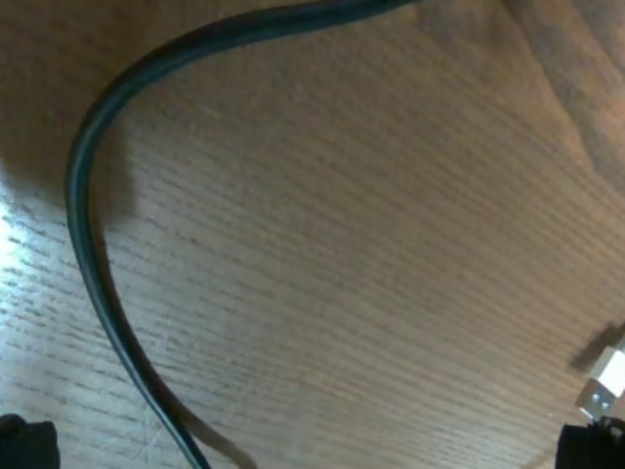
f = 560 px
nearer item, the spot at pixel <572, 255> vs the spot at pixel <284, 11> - the spot at pixel <284, 11>
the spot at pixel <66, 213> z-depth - 13.1 centimeters
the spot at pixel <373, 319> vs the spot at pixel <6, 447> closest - the spot at pixel <6, 447>
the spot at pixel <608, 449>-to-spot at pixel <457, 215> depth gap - 7.6 centimeters
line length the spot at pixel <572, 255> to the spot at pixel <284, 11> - 12.4 centimeters
